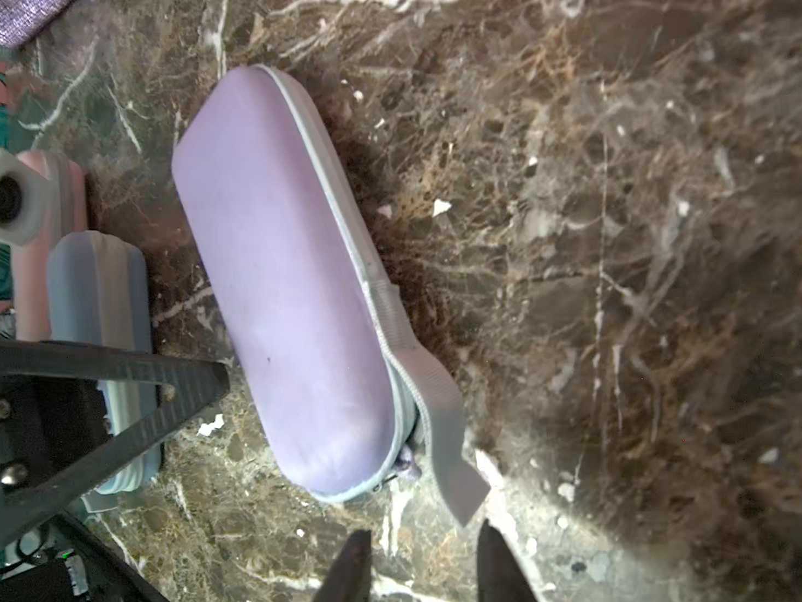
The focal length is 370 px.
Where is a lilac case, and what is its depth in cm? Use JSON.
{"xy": [342, 374], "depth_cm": 12.8}
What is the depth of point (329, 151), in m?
0.15
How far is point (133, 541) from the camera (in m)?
0.31
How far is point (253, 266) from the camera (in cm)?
15.6
